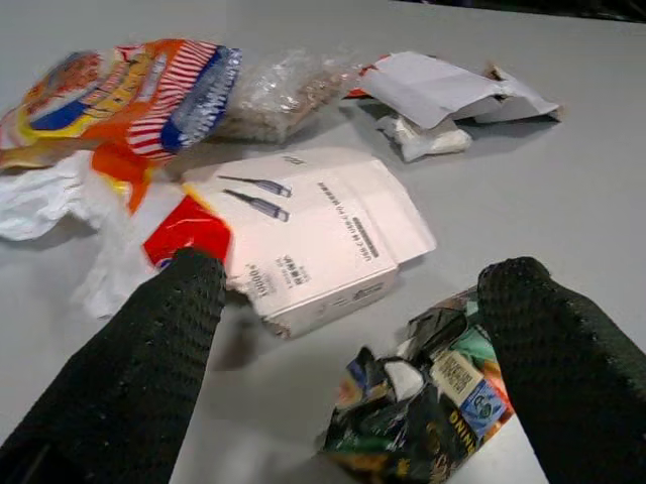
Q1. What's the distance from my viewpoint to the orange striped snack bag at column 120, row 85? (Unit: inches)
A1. 7.6 inches

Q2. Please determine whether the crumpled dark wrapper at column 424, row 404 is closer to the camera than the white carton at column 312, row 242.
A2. Yes

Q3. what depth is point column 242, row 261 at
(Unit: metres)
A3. 0.152 metres

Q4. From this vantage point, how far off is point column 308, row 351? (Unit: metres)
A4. 0.161 metres

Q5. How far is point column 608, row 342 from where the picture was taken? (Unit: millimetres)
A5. 65 millimetres

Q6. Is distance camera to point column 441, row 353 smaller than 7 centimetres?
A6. No

